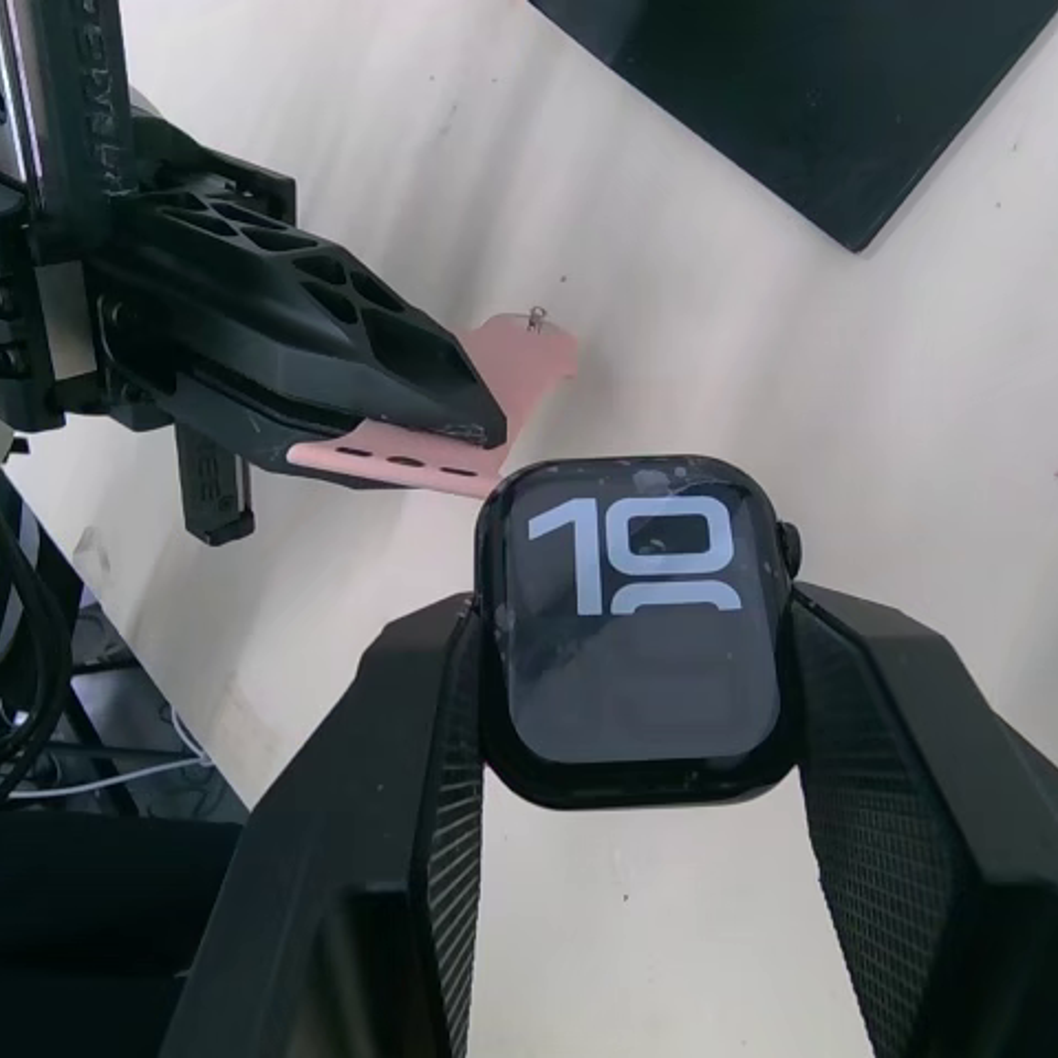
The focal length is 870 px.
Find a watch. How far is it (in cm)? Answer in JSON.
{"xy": [640, 622], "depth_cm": 9.1}
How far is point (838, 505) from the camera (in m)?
0.175
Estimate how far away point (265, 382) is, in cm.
12.6
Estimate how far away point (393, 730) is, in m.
0.071
